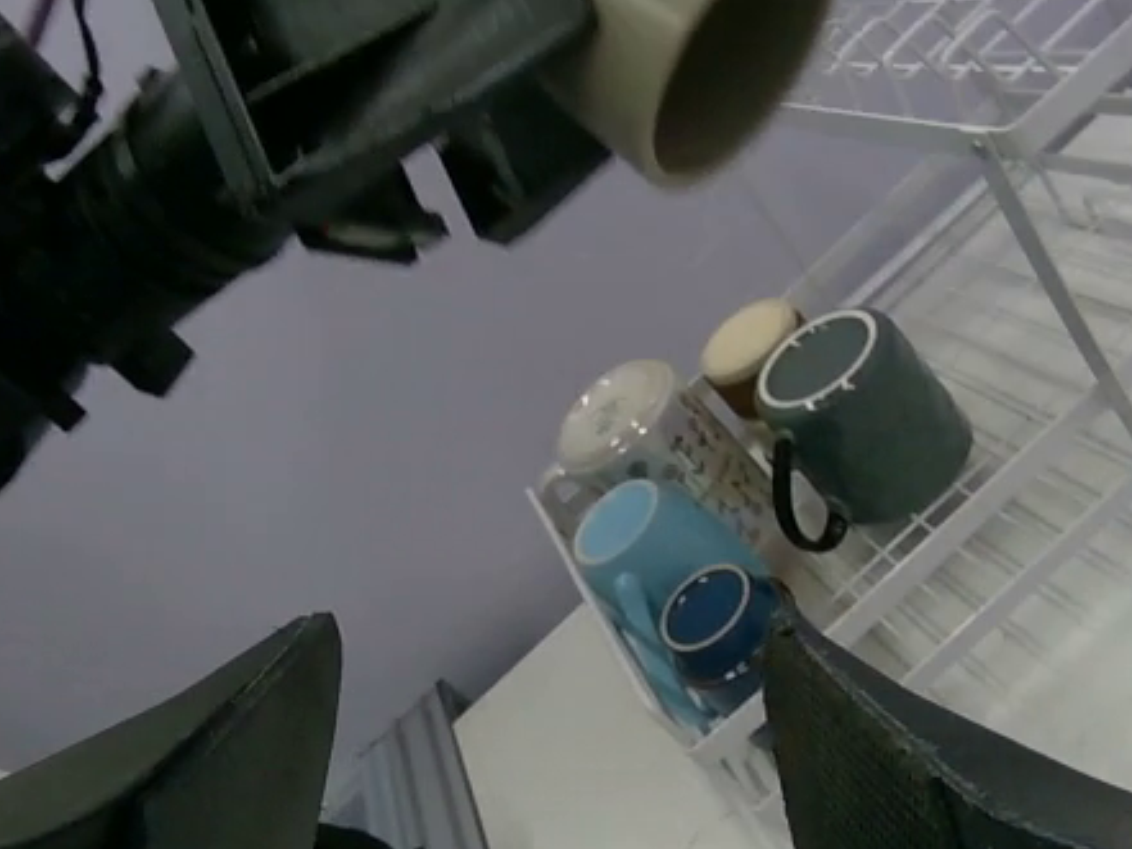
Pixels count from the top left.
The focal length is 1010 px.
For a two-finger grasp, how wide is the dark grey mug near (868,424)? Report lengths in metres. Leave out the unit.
0.092
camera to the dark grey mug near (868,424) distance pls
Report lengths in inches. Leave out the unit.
20.0
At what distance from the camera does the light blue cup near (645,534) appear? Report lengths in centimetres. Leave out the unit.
50.8
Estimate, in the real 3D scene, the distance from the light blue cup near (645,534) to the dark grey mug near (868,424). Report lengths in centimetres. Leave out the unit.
12.5
